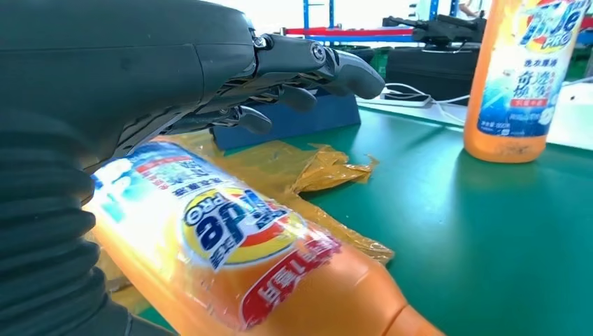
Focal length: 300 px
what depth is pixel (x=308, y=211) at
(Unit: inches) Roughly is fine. 11 inches
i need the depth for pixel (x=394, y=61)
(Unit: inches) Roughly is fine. 29 inches
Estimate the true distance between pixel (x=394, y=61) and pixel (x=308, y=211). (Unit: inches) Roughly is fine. 23 inches
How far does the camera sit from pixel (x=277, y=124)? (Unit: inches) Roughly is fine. 19 inches
